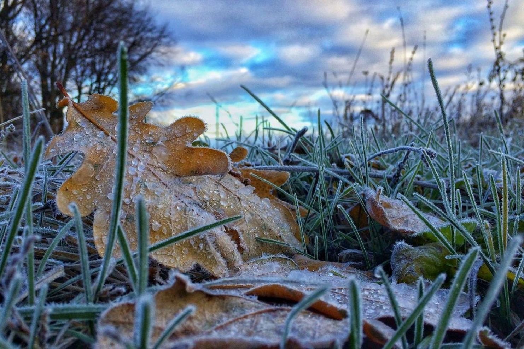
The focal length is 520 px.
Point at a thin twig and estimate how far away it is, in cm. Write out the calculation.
Location: (334, 170)
Edges: (249, 167), (438, 188)
Apparent size = √((438 - 249)² + (188 - 167)²) = 190 px
True size ≈ 9.5 cm
Distance from the camera = focal length · true size / apparent size = 520 · 9.5 / 190 = 26.0 cm
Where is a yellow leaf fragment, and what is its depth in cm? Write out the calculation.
Location: (166, 189)
Edges: (63, 132), (285, 252)
Apparent size = √((285 - 63)² + (252 - 132)²) = 252 px
True size ≈ 9.7 cm
Distance from the camera = focal length · true size / apparent size = 520 · 9.7 / 252 = 20.0 cm
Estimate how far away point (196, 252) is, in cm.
18.0
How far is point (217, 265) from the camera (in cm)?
18.0
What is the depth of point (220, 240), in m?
0.186
